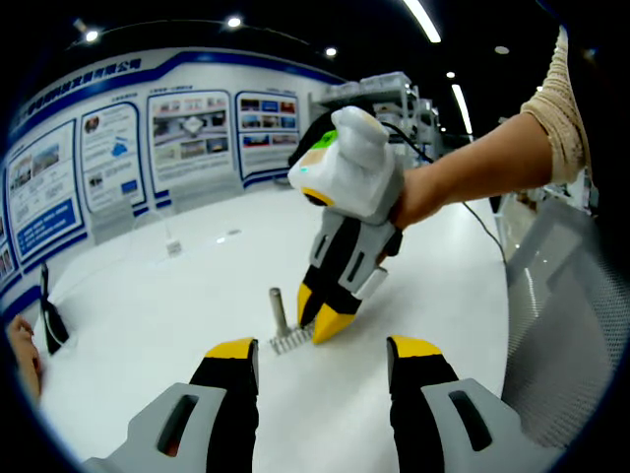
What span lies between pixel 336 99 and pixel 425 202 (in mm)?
3065

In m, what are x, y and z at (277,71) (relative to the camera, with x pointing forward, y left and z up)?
(2.034, 0.542, 2.236)

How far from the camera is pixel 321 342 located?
0.19 metres

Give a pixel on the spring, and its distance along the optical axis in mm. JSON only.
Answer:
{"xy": [288, 340], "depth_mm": 197}

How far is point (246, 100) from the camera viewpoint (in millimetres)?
1922

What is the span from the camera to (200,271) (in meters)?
0.34

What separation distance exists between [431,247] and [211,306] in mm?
397

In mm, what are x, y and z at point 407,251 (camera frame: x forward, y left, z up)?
(362, -164, -19)

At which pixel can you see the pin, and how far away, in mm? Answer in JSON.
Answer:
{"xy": [280, 310], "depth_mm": 189}

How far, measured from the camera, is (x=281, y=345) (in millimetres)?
191

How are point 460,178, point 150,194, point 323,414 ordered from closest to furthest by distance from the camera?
point 323,414 < point 460,178 < point 150,194

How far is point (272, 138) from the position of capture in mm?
2355

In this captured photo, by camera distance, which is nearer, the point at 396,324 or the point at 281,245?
the point at 396,324

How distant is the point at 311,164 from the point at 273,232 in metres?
0.38

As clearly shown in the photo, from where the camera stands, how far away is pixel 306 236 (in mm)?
465

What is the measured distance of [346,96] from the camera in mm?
2336

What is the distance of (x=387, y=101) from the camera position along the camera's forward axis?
2.28 m

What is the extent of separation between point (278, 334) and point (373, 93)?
9.105 feet

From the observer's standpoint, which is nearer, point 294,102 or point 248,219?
point 248,219
